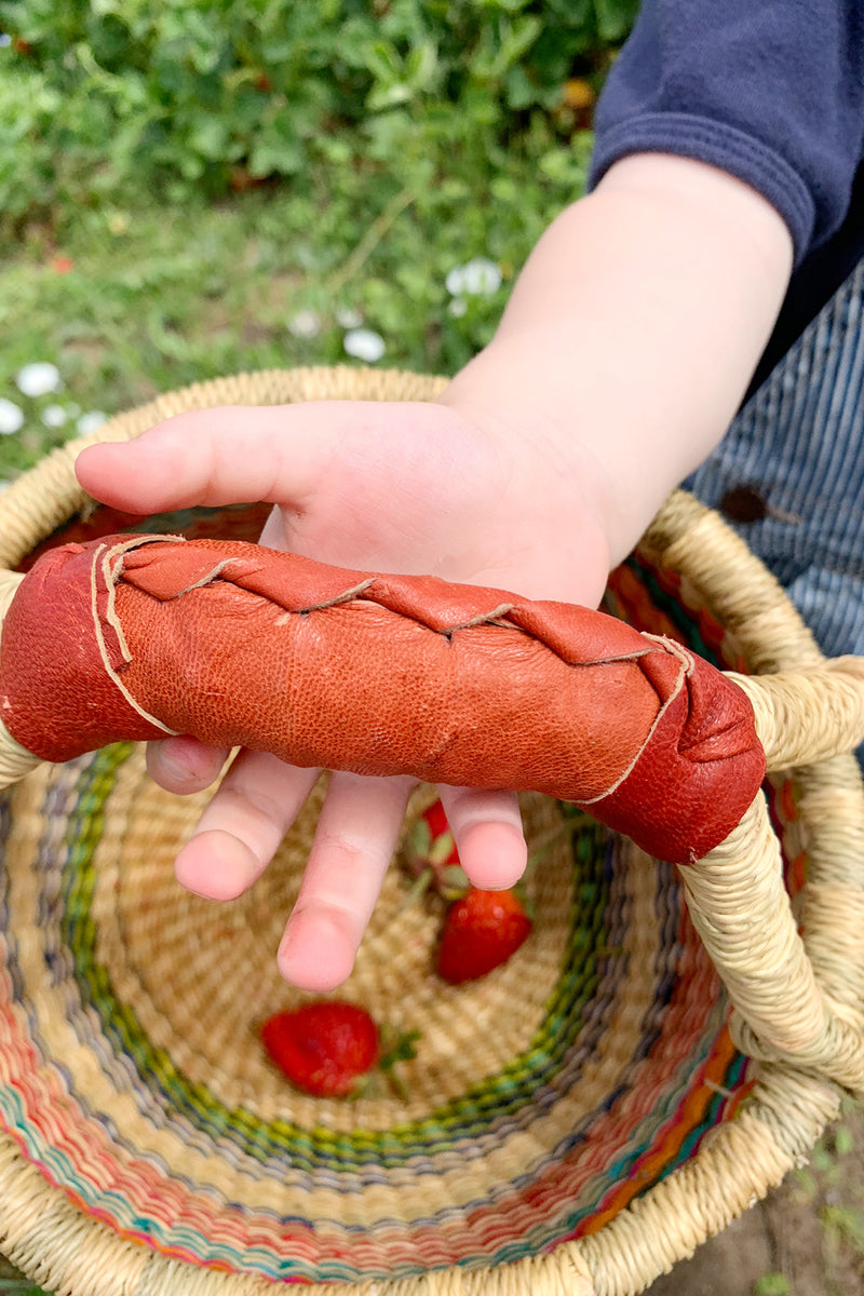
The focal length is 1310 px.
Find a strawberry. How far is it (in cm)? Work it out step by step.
Location: (331, 1048)
Edges: (261, 1038), (413, 1056)
Size in pixels = √((413 − 261)² + (1056 − 1038)²) = 153 px
Real size ≈ 3.9 cm
Distance from the camera = focal length × real size ÷ size in pixels = 1310 × 3.9 ÷ 153 = 33.4 cm
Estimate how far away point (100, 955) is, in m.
0.332
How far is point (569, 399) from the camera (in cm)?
28.9
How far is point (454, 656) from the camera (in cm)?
21.4
